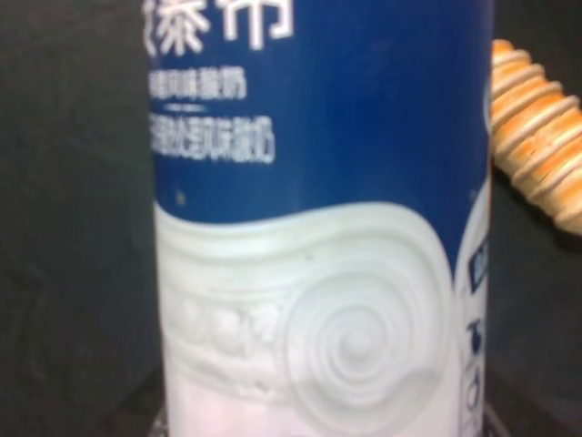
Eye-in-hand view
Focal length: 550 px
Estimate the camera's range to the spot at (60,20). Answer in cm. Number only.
41.5
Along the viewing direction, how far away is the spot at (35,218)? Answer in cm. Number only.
34.0
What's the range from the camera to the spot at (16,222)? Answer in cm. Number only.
33.9
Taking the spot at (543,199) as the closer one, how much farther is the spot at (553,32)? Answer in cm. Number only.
7.7
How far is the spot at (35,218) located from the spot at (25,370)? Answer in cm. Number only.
9.3
